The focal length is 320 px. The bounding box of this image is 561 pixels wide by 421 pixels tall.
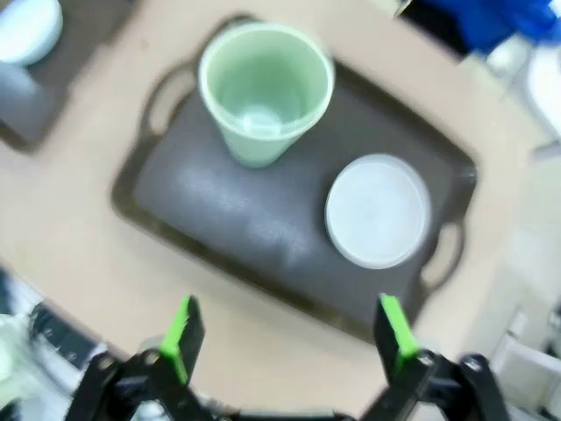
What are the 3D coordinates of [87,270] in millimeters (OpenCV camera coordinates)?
(-240, 65, 332)

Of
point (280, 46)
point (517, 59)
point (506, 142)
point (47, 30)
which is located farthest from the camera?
point (517, 59)

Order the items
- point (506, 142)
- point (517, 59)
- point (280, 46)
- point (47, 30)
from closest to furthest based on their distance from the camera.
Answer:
point (280, 46)
point (47, 30)
point (506, 142)
point (517, 59)

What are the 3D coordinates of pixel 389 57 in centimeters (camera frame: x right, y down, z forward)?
(14.5, -22.1, 38.7)

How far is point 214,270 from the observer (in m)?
0.330

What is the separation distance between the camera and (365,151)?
0.375m

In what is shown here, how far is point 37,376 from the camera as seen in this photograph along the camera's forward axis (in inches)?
17.38

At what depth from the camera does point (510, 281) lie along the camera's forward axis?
143.2cm

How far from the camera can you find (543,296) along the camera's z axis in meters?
1.470

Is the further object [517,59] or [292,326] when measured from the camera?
[517,59]

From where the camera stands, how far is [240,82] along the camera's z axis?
0.260 metres

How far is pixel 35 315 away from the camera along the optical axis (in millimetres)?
433

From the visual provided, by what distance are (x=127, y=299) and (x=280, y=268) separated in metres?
0.187

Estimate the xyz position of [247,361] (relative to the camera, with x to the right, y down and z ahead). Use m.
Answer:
(-0.045, 0.175, 0.358)

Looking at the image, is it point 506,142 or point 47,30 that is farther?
point 506,142

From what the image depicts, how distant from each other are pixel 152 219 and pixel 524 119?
6.560ft

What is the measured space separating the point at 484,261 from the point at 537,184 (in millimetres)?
1638

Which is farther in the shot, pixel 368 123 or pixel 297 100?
pixel 368 123

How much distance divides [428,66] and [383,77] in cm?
8.4

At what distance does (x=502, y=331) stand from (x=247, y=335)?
5.715 feet

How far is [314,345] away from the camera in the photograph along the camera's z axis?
1.198 ft

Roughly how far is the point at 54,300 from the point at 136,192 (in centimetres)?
18.5

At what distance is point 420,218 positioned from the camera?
333mm
